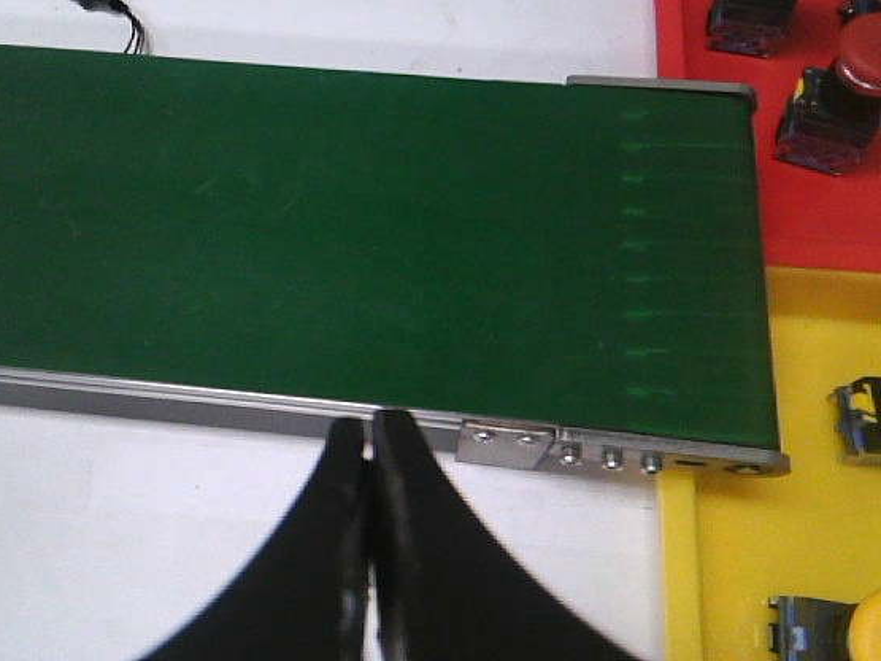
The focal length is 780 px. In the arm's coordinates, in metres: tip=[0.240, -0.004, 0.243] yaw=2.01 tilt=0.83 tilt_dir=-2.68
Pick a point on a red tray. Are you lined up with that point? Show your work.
Red tray: pixel (819, 216)
Spot straight below the gripper: (402, 578)
Gap right in the picture ~ 0.205 m
Gap up in the picture ~ 0.164 m
Picture right, in the arm's axes = (cos(yaw), sin(yaw)) = (cos(2.01), sin(2.01)) = (-0.425, 0.905)
Picture up, in the arm's axes = (-sin(yaw), cos(yaw)) = (-0.905, -0.425)
Move = gap right * picture right + gap up * picture up = 0.205 * (-0.425, 0.905) + 0.164 * (-0.905, -0.425) = (-0.236, 0.116) m
New position = tip + move = (0.240, -0.004) + (-0.236, 0.116) = (0.004, 0.112) m
Distance to move = sqrt((-0.236)**2 + 0.116**2) = 0.263 m
Lined up (within 0.02 m)? 0.263 >= 0.02, so no
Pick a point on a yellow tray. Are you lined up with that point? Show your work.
Yellow tray: pixel (745, 541)
Spot straight below the gripper: (402, 578)
Gap right in the picture ~ 0.139 m
Gap up in the picture ~ 0.019 m
Picture right, in the arm's axes = (cos(yaw), sin(yaw)) = (cos(2.01), sin(2.01)) = (-0.425, 0.905)
Picture up, in the arm's axes = (-sin(yaw), cos(yaw)) = (-0.905, -0.425)
Move = gap right * picture right + gap up * picture up = 0.139 * (-0.425, 0.905) + 0.019 * (-0.905, -0.425) = (-0.076, 0.118) m
New position = tip + move = (0.240, -0.004) + (-0.076, 0.118) = (0.164, 0.114) m
Distance to move = sqrt((-0.076)**2 + 0.118**2) = 0.140 m
Lined up (within 0.02 m)? 0.140 >= 0.02, so no
